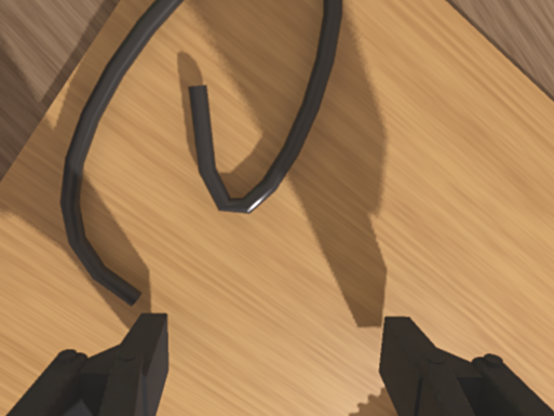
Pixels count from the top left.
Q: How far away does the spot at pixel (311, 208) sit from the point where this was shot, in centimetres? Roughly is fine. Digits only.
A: 15
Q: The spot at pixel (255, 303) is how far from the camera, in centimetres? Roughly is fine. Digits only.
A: 15
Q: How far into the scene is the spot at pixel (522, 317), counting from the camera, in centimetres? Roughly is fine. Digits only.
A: 16
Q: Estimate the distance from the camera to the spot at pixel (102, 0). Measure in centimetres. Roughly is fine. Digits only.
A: 13
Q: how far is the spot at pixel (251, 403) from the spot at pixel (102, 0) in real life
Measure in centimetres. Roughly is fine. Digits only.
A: 14
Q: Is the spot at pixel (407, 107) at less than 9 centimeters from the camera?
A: Nope.
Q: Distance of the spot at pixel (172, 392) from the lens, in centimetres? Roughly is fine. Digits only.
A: 16
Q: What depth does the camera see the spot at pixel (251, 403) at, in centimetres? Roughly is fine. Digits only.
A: 16
